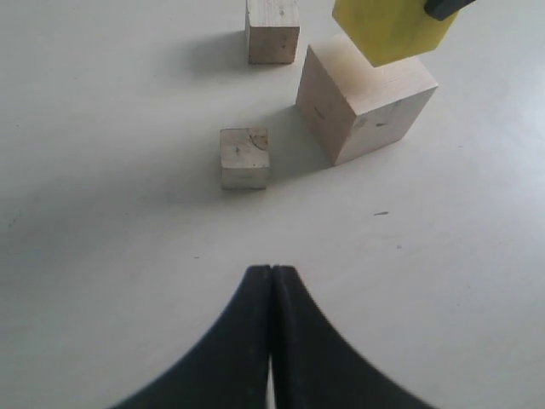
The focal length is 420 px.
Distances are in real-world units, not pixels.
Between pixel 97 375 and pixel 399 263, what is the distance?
0.805 feet

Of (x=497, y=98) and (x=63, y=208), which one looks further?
(x=497, y=98)

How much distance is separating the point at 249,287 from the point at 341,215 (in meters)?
0.28

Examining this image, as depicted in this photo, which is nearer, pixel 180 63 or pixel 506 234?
pixel 506 234

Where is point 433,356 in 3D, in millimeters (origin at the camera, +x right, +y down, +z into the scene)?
(124, 129, 320)

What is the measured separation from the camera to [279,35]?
16.09 inches

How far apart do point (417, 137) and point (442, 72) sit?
3.74 inches

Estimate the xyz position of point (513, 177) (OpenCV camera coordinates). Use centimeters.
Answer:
(23.1, -0.7, 40.2)

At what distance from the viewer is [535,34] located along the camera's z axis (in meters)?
0.50

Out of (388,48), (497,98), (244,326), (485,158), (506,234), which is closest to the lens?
(244,326)

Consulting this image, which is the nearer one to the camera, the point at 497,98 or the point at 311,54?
the point at 311,54

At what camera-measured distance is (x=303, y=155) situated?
1.292 ft

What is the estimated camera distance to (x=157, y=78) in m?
0.42

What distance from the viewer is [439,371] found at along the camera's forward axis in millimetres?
316

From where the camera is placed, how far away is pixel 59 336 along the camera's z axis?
306 mm

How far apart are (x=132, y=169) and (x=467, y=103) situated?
13.47 inches

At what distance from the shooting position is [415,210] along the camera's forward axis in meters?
0.38

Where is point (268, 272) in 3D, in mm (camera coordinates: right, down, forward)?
(-1, 23, 111)

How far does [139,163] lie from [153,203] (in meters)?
0.04

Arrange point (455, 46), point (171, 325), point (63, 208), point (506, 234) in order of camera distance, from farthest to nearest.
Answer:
point (455, 46), point (506, 234), point (63, 208), point (171, 325)

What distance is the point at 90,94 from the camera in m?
0.41

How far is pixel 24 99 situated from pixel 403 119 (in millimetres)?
349

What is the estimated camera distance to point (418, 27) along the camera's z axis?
270 millimetres
